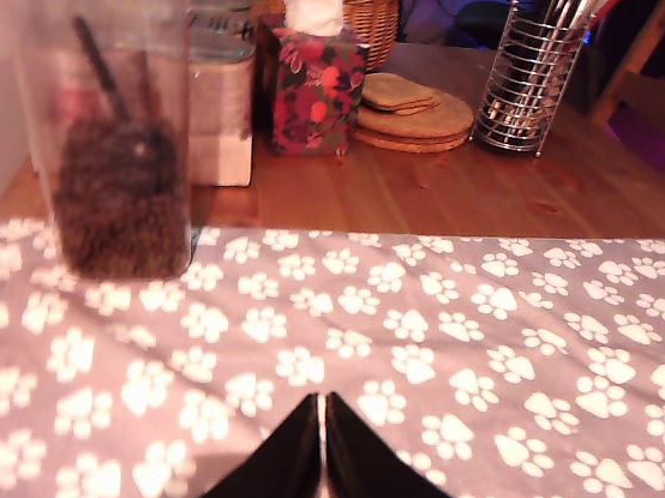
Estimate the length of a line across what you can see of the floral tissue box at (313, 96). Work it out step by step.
True span ≈ 12.3 cm
Edge pixels: (313, 36), (313, 154)
Apparent span = 154 - 36 = 118 px
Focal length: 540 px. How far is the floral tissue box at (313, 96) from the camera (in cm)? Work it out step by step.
Distance = focal length · true span / apparent span = 540 · 12.3 / 118 = 56.3 cm
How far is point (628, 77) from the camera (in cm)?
99.3
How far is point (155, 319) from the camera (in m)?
0.377
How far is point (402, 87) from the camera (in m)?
0.687
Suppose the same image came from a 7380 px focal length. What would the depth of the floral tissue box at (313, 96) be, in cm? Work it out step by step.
Distance = focal length · true span / apparent span = 7380 · 12.3 / 118 = 769.3 cm
